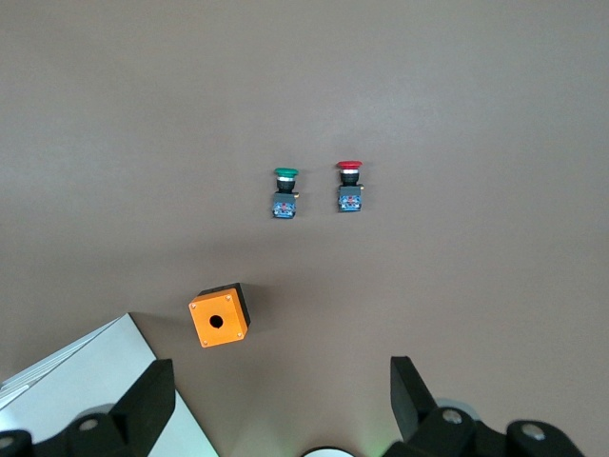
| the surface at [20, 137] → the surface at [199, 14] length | 365 millimetres. |
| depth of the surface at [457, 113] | 579 millimetres. |
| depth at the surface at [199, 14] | 569 millimetres. |
